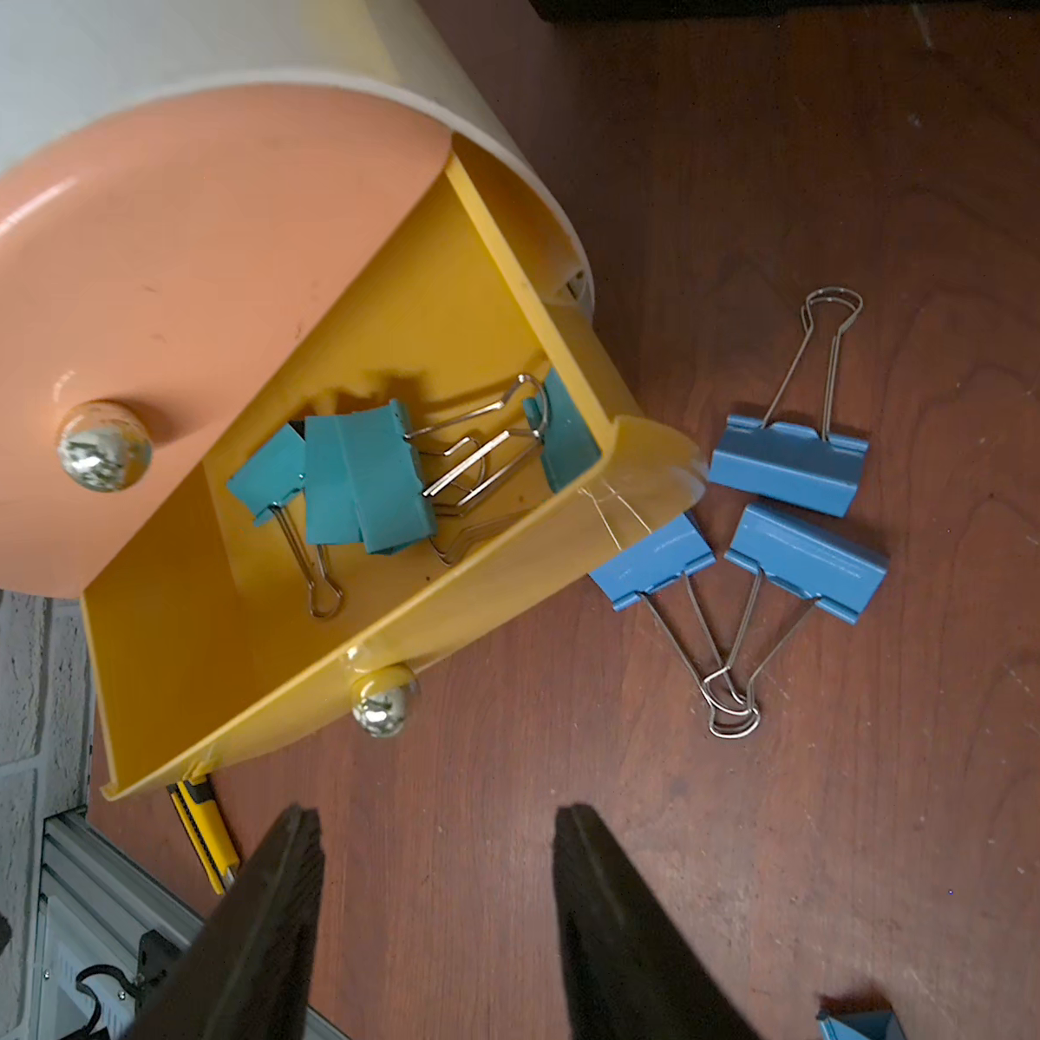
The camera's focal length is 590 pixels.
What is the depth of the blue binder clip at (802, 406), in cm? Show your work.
Real span ≈ 8.6 cm
Edges: (777, 499), (836, 287)
Span in the image = √((836 − 777)² + (499 − 287)²) = 220 px
Depth = focal length × real span / span in the image = 590 × 8.6 / 220 = 23.1 cm
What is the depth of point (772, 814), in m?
0.24
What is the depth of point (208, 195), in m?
0.12
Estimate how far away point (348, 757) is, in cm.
38.1
